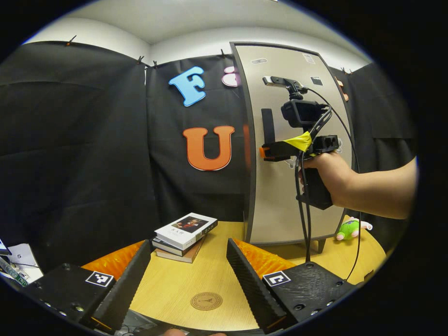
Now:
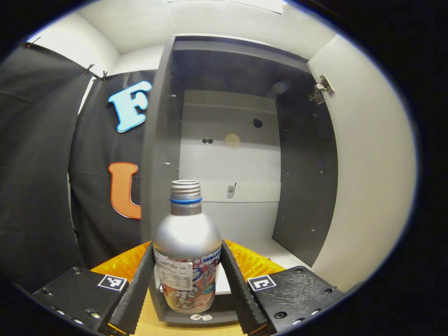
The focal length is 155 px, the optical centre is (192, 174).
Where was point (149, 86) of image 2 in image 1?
[201, 70]
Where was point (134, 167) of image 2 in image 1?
[204, 130]
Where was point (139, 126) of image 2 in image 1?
[201, 100]
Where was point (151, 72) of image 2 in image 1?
[198, 59]
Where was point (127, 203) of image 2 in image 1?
[202, 159]
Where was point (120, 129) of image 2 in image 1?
[186, 104]
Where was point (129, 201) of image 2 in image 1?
[203, 157]
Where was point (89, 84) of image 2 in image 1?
[145, 72]
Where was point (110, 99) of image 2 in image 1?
[171, 82]
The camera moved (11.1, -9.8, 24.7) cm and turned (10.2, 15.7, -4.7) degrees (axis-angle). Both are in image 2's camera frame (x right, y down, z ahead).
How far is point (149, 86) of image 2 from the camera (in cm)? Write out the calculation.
In image 1: (201, 70)
Lens distortion: too large to triangulate
Depth ≈ 70.3 cm
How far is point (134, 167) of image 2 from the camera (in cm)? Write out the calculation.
In image 1: (204, 130)
Lens distortion: too large to triangulate
Depth ≈ 67.7 cm
